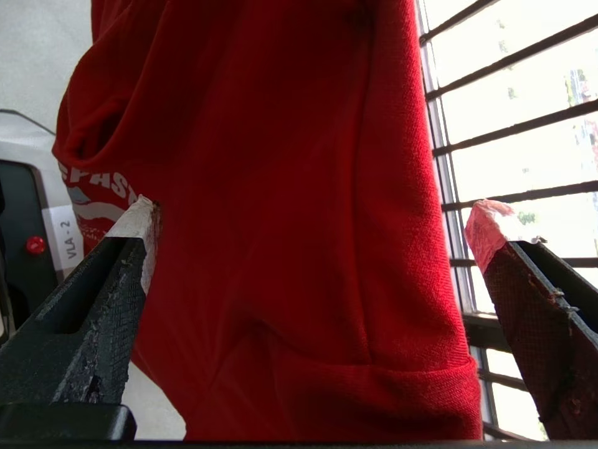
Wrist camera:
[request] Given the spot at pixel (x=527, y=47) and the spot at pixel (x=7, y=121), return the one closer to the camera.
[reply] The spot at pixel (x=7, y=121) is closest.
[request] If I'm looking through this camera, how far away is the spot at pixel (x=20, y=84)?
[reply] The camera is 81.0 centimetres from the spot at pixel (x=20, y=84).
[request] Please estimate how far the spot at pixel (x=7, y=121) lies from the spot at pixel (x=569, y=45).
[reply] Looks like 93.7 centimetres.
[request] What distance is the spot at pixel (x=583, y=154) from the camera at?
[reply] 69.7 centimetres or so.
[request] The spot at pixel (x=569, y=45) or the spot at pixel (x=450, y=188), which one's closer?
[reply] The spot at pixel (x=569, y=45) is nearer.
